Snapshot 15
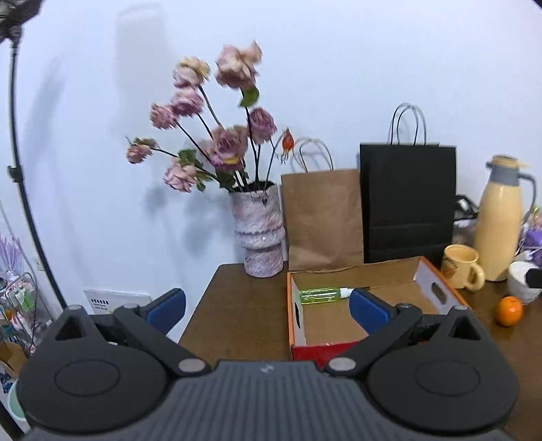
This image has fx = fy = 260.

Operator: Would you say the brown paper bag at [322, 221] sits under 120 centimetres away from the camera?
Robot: Yes.
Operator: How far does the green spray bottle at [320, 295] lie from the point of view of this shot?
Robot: About 54.3 centimetres.
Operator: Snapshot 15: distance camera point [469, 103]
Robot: About 55.0 centimetres.
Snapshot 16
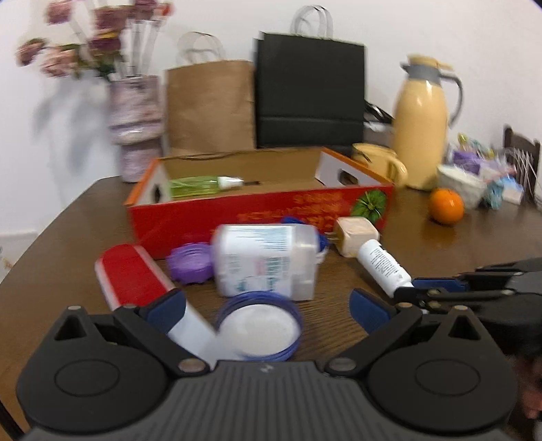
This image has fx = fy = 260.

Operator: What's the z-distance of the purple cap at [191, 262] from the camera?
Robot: About 23.8 centimetres.
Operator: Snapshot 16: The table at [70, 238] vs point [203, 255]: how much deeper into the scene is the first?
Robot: About 6.2 centimetres.
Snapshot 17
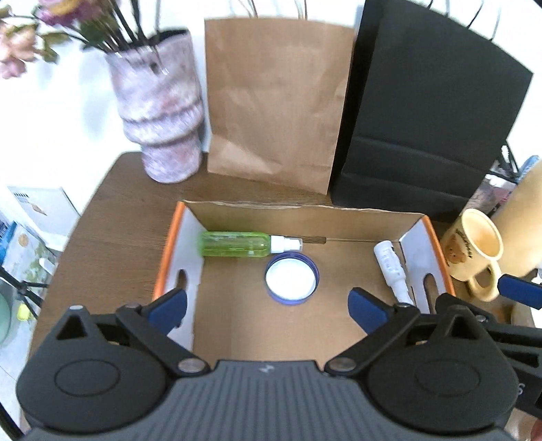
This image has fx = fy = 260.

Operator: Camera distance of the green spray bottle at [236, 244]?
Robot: About 32.2 centimetres.
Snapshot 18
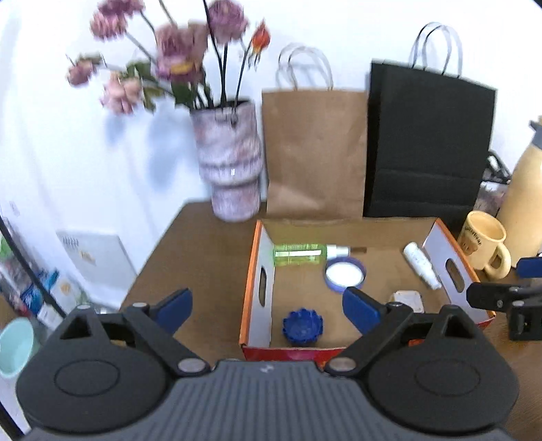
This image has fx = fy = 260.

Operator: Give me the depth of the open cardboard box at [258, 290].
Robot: About 32.9 centimetres.
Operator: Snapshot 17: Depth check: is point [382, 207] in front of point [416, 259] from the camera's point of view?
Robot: No.
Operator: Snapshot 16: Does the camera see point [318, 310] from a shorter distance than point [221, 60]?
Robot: Yes.
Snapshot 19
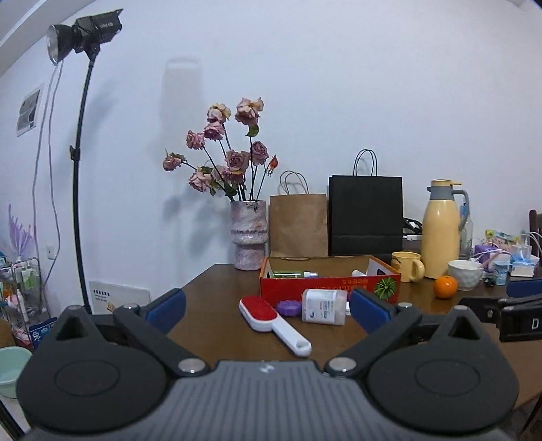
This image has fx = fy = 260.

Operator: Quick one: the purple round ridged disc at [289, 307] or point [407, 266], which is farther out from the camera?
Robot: Point [407, 266].
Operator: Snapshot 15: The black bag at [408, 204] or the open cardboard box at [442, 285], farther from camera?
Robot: The black bag.
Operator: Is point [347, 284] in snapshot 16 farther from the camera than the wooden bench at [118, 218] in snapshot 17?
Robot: No.
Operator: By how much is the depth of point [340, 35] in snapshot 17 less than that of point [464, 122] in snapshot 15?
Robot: 32.1 centimetres.
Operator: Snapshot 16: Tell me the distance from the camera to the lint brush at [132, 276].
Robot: About 20.3 centimetres.
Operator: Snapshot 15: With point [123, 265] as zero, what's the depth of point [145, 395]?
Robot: About -84.2 centimetres.
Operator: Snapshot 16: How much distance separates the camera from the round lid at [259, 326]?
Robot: About 19.5 centimetres.
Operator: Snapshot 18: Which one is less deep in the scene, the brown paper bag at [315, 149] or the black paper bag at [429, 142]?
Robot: The black paper bag.
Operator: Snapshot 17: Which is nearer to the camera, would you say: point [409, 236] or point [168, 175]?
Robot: Point [409, 236].
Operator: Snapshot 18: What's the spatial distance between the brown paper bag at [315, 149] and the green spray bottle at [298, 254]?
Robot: About 20.7 centimetres.
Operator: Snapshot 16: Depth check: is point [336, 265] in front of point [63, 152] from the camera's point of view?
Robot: Yes.
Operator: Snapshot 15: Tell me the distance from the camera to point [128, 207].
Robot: About 79.7 centimetres.
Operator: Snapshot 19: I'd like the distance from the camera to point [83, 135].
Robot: About 107.0 centimetres.
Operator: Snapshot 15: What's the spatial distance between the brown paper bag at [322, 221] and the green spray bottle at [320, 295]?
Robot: About 20.2 centimetres.
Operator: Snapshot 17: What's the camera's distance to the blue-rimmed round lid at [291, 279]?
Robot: About 31.4 centimetres.
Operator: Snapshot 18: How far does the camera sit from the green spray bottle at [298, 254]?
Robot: About 42.1 centimetres.
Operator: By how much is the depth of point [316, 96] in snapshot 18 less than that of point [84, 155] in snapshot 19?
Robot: 63.8 centimetres.
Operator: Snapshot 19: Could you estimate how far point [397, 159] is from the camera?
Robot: About 89.6 centimetres.
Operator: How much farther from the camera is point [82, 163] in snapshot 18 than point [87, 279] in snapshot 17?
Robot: 35.1 centimetres.
